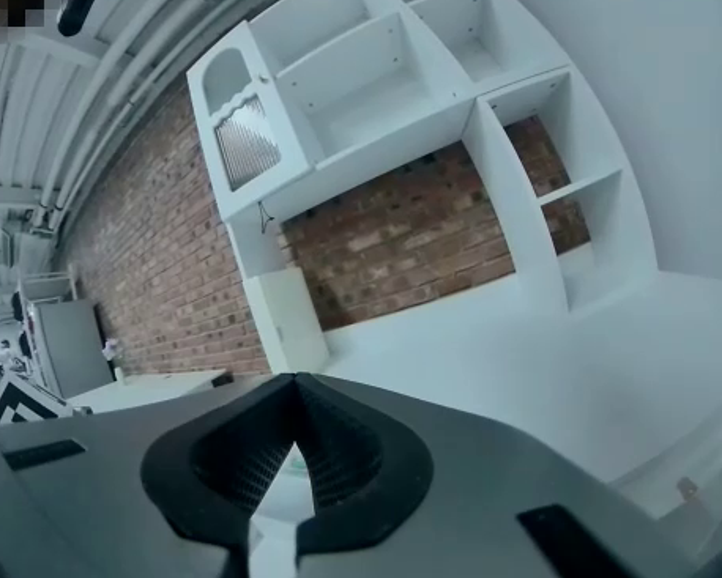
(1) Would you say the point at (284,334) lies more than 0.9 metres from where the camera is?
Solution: No
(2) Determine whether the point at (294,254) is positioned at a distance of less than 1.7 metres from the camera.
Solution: Yes
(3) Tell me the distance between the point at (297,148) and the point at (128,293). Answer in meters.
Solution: 1.600 metres
